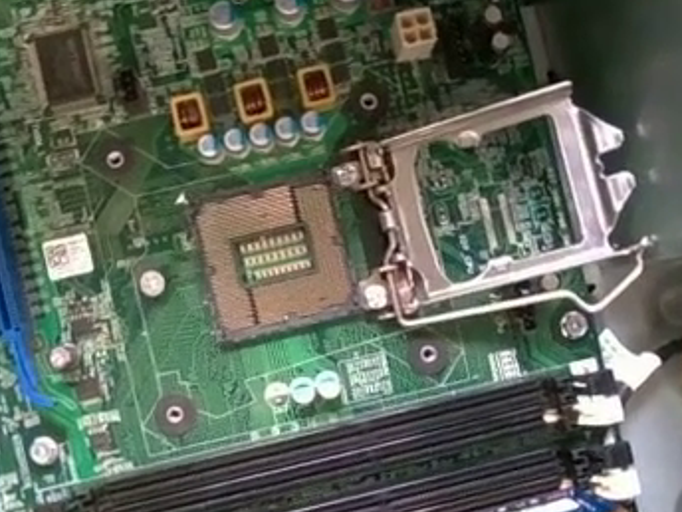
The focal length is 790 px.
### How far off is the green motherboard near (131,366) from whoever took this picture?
Approximately 8.7 inches.

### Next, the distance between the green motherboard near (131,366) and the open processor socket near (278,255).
Approximately 2.1 inches.

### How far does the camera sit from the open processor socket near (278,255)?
Approximately 8.9 inches.

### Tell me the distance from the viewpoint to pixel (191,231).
Approximately 8.9 inches.

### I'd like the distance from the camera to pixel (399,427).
Approximately 8.7 inches.

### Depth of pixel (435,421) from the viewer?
Approximately 8.7 inches.

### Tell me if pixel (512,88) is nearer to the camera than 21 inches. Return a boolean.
True

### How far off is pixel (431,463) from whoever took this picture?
Approximately 8.8 inches.

